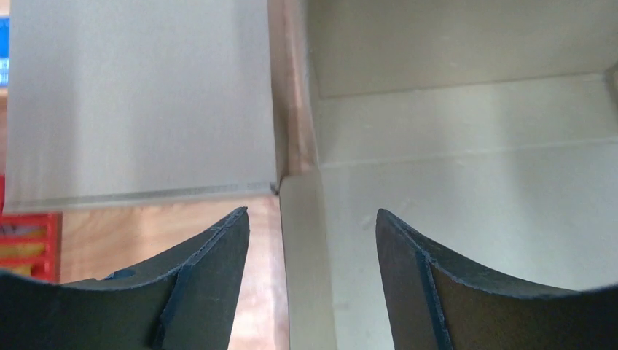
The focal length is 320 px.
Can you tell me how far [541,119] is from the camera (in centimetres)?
26.0

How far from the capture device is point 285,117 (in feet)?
0.850

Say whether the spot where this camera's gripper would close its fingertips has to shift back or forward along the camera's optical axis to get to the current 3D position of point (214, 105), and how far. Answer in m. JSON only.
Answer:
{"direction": "forward", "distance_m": 0.057}

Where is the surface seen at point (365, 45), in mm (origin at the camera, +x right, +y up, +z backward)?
(34, 89, -212)

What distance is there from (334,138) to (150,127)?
0.138 metres

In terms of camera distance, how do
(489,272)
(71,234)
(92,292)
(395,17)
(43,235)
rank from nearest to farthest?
(92,292) → (489,272) → (395,17) → (43,235) → (71,234)

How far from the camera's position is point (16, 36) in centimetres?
21.7

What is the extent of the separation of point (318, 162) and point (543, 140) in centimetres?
18.7

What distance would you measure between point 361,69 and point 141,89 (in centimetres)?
15.5

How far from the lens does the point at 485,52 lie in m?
0.228

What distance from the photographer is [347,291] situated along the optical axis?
0.251 meters

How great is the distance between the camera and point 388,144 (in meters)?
0.262

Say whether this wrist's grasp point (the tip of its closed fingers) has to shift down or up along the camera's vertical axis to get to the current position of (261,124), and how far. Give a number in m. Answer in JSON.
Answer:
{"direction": "up", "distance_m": 0.052}

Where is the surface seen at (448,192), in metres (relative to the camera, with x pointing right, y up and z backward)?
(0.109, -0.012, -0.256)

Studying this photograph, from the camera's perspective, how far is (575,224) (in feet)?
0.818

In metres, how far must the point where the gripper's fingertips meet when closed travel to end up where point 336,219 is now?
0.111

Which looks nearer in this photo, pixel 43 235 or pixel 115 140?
pixel 115 140

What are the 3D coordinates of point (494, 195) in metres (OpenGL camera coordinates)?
(0.146, -0.014, -0.254)

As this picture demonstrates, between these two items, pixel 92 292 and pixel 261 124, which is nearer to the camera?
pixel 92 292

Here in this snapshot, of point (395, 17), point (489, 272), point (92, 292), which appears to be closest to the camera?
point (92, 292)

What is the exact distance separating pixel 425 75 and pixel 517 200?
0.414 feet

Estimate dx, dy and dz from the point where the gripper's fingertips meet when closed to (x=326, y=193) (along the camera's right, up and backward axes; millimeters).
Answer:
(11, 5, -111)

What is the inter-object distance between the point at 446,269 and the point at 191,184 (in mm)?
166

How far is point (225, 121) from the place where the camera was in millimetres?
204

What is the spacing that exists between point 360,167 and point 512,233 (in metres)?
0.133

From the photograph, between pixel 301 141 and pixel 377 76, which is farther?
pixel 301 141

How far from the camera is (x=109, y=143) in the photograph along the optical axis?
0.207m
